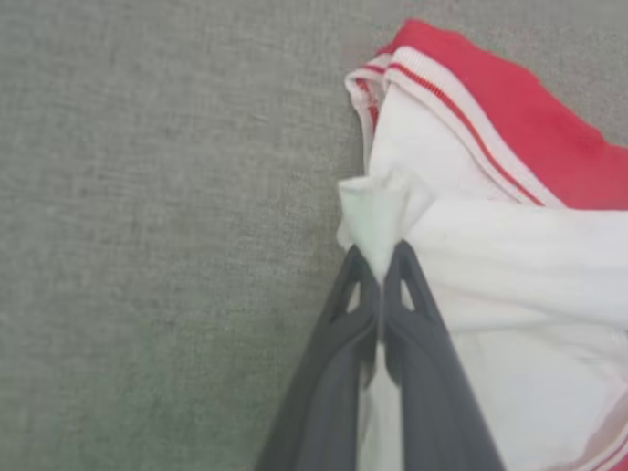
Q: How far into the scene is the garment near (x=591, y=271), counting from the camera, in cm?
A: Roughly 16.3 centimeters.
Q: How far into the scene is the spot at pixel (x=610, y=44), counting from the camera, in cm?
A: Roughly 20.7 centimeters.
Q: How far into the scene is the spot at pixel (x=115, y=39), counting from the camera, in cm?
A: Roughly 15.6 centimeters.
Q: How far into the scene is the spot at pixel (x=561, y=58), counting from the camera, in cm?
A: Roughly 19.7 centimeters.
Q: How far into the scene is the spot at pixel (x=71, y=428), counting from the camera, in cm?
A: Roughly 13.5 centimeters.
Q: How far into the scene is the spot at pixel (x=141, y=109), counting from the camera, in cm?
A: Roughly 15.2 centimeters.
